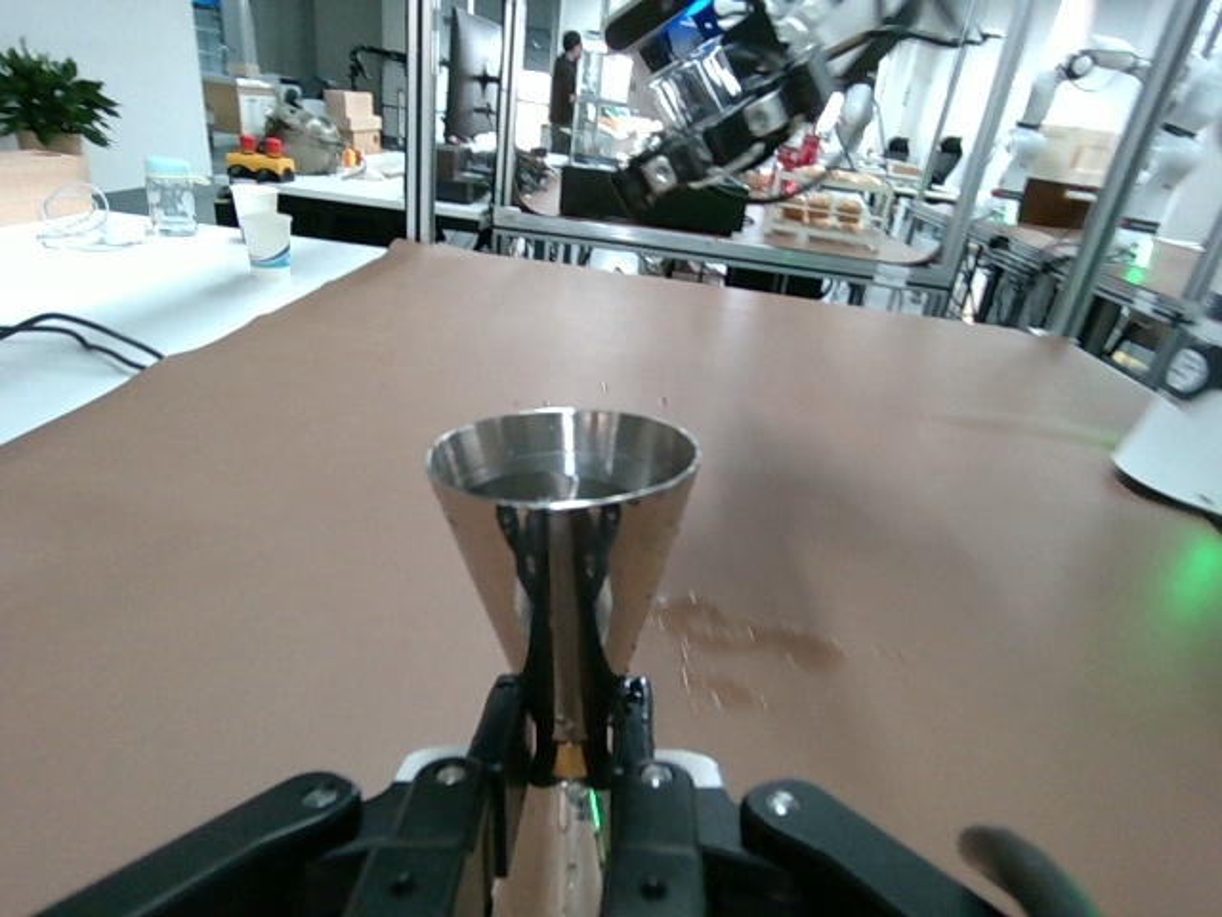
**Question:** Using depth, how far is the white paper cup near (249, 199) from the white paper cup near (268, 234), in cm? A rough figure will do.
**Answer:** about 21 centimeters

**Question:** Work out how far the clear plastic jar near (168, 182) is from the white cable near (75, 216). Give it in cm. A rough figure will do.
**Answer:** about 19 centimeters

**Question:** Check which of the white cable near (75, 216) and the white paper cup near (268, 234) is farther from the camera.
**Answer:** the white cable

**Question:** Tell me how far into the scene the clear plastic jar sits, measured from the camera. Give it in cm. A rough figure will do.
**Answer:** about 121 centimeters

